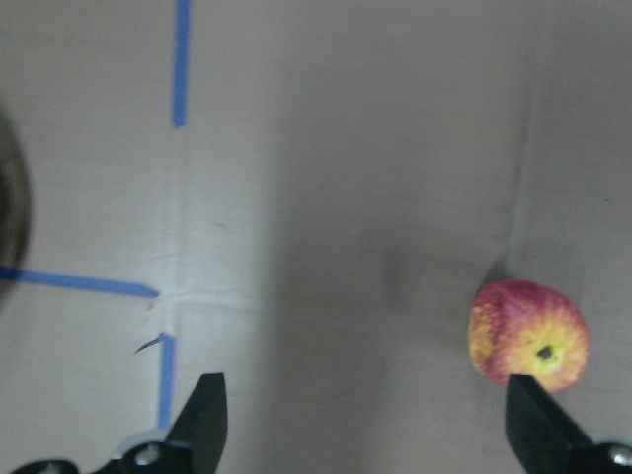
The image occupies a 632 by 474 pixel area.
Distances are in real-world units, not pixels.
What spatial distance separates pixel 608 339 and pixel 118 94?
0.374 metres

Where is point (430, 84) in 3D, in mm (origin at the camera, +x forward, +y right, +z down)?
(295, 67, -98)

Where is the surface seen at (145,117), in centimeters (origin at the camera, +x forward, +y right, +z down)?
(30.0, -11.6, -7.8)

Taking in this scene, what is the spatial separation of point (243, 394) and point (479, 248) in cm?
19.6

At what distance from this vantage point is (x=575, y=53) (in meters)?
0.291

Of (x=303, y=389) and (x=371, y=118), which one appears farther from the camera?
(x=303, y=389)

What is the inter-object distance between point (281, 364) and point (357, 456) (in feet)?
0.301

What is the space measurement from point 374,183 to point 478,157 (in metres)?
0.070

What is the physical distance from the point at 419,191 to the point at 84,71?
0.230 meters

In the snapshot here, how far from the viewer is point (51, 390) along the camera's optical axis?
334 millimetres

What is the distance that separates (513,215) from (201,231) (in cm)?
21.0

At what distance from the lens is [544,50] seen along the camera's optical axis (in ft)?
0.953

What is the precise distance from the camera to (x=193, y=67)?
29.4cm

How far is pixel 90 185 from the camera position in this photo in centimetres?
30.8

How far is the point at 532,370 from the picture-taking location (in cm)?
26.3

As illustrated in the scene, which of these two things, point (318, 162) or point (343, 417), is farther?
point (343, 417)

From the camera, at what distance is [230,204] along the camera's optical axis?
310mm

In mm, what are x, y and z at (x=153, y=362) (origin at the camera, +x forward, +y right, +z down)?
(330, -122, 90)

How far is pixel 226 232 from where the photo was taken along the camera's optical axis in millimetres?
313

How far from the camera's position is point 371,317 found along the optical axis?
12.72 inches

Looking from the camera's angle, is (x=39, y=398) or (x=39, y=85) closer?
(x=39, y=85)
